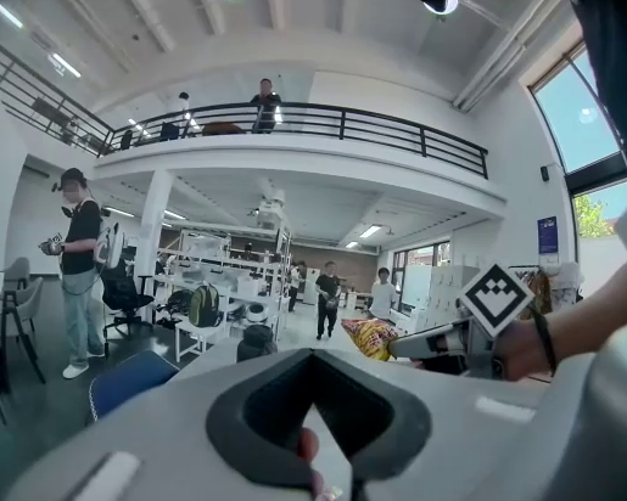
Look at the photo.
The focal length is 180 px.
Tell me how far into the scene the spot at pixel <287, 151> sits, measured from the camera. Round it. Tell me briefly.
About 7 feet from the camera.
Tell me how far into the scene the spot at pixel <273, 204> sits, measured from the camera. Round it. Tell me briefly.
About 7 feet from the camera.
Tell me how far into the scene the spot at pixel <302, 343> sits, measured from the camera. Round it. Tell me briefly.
About 11 feet from the camera.
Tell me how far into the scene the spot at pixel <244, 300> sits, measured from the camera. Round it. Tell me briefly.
About 8 feet from the camera.
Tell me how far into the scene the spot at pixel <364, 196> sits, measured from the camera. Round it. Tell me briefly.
About 10 feet from the camera.
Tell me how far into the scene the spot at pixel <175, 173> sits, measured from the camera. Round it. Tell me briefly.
About 7 feet from the camera.
